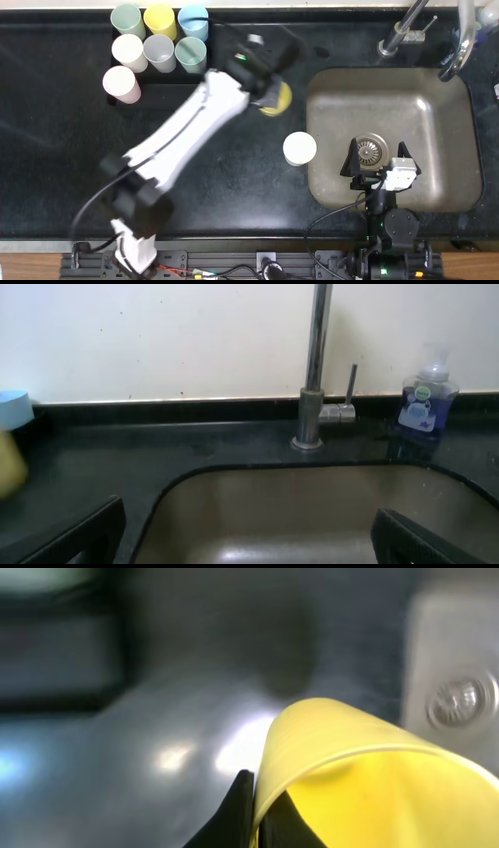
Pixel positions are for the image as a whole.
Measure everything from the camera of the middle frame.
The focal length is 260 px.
Question: From the camera's viewpoint, is the faucet seen at column 317, row 362 closer in than the spot at column 112, row 513?
Answer: No

Question: Tell me how far it is between the faucet seen at column 317, row 362 and the soap bottle seen at column 425, row 401. Give it in m.
Answer: Somewhere around 0.200 m.

Question: I'd like the distance from the camera to the sink seen at column 272, row 509. Give it in m.
Answer: Maybe 0.410 m.

Question: How far back from the lens is the soap bottle seen at column 425, row 401 in m?
Answer: It's about 0.407 m away.

Question: the depth at the spot at column 173, row 333 in m?
Answer: It's roughly 0.438 m from the lens.

Question: How far from the camera would you say the spot at column 192, row 332 is in m?
Answer: 0.439 m or so.

Question: Could you check if the spot at column 452, row 443 is closer to the camera than 0.9 m?
Answer: Yes

Question: Give me the range from the camera to the spot at column 179, row 441. Give it in m.
Answer: The camera is 0.445 m from the spot at column 179, row 441.

